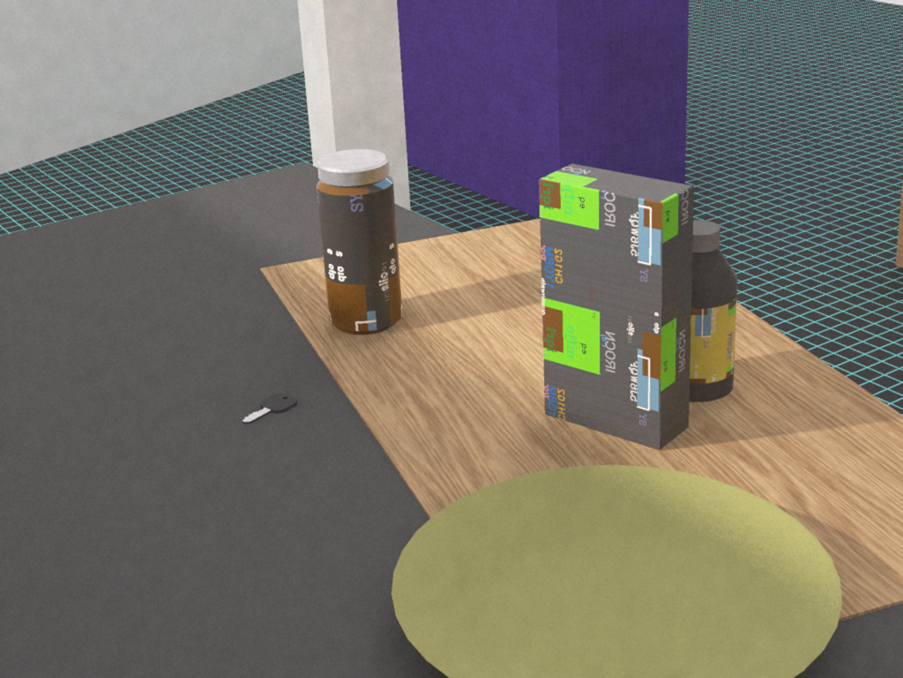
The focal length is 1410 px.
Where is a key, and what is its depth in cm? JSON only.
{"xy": [272, 406], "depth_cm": 104.2}
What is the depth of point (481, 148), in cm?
403.4
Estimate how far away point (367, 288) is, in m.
1.13
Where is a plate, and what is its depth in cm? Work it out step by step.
Position in the image: (615, 580)
Endpoints: (394, 571), (835, 571)
Span in the image = 835 − 394 = 441 px
Actual span ≈ 24.5 cm
Distance = focal length × actual span / span in the image = 1410 × 24.5 / 441 = 78.3 cm
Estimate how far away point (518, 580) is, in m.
0.82
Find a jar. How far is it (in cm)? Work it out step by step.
Position in the image: (359, 241)
Endpoints: (351, 149), (368, 334)
Span in the image = √((368 − 351)² + (334 − 149)²) = 186 px
Actual span ≈ 14.9 cm
Distance = focal length × actual span / span in the image = 1410 × 14.9 / 186 = 113.0 cm
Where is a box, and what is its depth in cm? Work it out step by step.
Position in the image: (616, 302)
Endpoints: (610, 434), (616, 172)
Span in the image = √((616 − 610)² + (434 − 172)²) = 262 px
Actual span ≈ 18.2 cm
Distance = focal length × actual span / span in the image = 1410 × 18.2 / 262 = 97.9 cm
